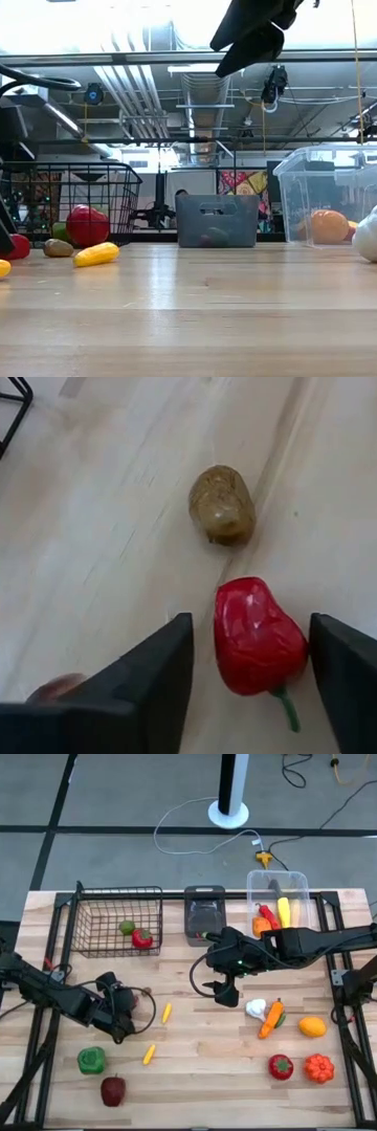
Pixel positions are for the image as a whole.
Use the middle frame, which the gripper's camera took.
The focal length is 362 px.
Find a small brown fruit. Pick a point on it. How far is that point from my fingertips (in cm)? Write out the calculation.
Where the fingertips would meet: at (253, 628), depth ≈ 11.0 cm
Small brown fruit: at (221, 503), depth ≈ 12.1 cm
Ahead = object depth − fingertip depth = 12.1 − 11.0 = 1.1 cm
Right of the fingertips ≈ -1.0 cm
Down from the fingertips ≈ -4.0 cm
Total distance = √(ahead² + right² + down²) = √(1.1² + (-1.0)² + (-4.0)²) = 4.3 cm
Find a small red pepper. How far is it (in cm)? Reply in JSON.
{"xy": [257, 643], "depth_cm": 9.8}
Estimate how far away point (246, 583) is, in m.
0.107
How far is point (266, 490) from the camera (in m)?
0.137
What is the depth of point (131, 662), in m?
0.073
